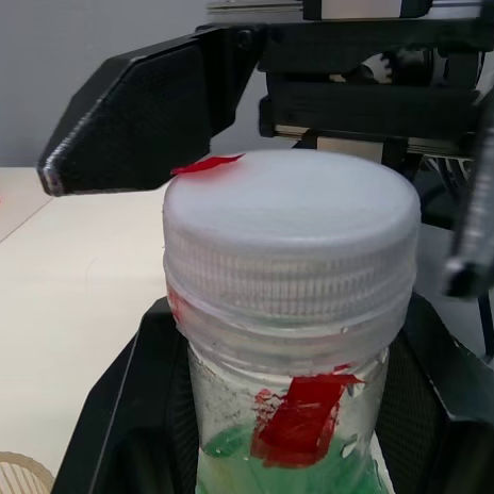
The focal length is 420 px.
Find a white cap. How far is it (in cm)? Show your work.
Position in the image: (312, 208)
Endpoints: (164, 218), (415, 268)
Apparent size = √((415 - 164)² + (268 - 218)²) = 256 px
Real size ≈ 3.6 cm
Depth = focal length × real size / apparent size = 420 × 3.6 / 256 = 5.9 cm
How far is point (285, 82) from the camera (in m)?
0.111
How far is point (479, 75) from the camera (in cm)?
9.0
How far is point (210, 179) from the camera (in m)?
0.066
